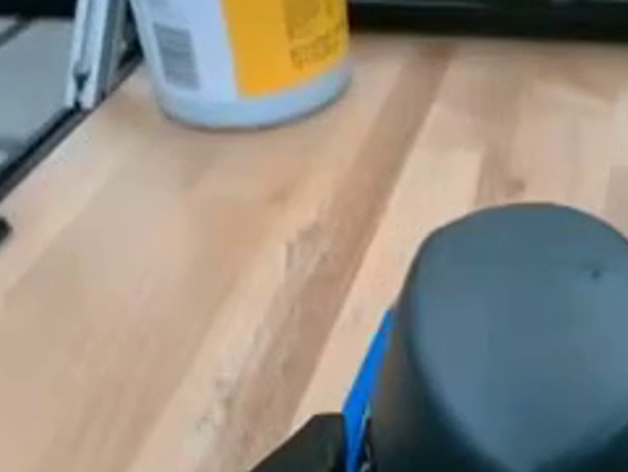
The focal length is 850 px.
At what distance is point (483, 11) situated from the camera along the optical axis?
491mm

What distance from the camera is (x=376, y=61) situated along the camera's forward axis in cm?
49.1

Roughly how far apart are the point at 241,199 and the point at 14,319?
4.35 inches

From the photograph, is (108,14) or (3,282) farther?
(108,14)

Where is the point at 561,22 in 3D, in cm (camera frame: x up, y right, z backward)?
(12.1, 14.1, -47.8)

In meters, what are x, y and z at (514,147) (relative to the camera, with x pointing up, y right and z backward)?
(0.042, 0.096, -0.400)

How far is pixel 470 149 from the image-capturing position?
40.3 centimetres

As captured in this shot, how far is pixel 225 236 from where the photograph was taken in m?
0.371

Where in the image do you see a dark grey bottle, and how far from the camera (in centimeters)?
(527, 421), 6.8 centimeters

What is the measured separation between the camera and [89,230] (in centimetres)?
38.7

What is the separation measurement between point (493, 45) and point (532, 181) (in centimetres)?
14.2

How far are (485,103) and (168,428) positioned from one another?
246 mm

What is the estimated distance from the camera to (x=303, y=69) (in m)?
0.432

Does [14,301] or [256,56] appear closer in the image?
[14,301]

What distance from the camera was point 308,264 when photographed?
1.138ft

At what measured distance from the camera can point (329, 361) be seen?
301 mm

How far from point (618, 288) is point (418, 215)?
0.290 metres

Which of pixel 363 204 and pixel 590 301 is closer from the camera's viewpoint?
pixel 590 301
